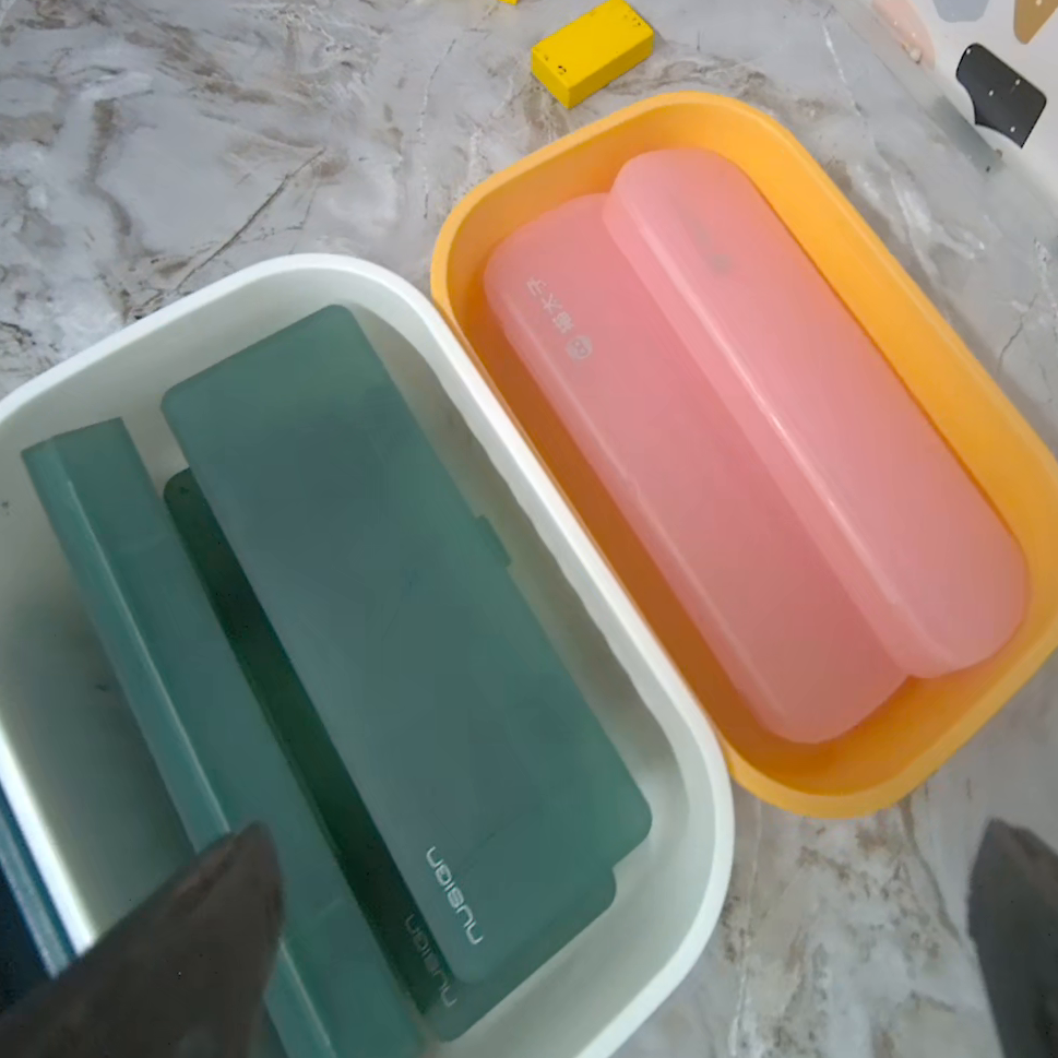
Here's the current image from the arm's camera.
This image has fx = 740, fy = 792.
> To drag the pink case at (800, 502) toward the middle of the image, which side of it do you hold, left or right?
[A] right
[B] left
B
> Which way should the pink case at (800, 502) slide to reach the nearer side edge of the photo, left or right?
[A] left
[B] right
B
